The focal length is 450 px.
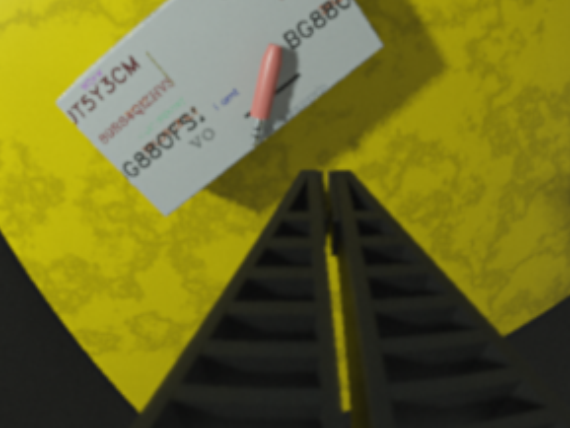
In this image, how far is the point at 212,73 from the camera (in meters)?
0.188

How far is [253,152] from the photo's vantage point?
0.872ft

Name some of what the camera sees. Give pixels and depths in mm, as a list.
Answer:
- plug (265,87): 187 mm
- box (213,60): 185 mm

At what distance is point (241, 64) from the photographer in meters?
0.188

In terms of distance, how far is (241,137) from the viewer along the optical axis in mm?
206

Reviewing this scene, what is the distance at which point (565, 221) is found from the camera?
14.63 inches

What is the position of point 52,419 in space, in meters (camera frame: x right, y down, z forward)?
(-0.924, 0.889, 1.556)

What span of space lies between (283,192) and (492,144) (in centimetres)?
15.9

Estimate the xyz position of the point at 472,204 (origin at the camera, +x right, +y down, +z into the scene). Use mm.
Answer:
(144, -3, 327)

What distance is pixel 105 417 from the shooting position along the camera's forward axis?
5.205ft

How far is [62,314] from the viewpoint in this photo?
300 mm

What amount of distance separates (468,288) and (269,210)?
0.679 feet

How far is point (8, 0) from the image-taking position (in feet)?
0.624
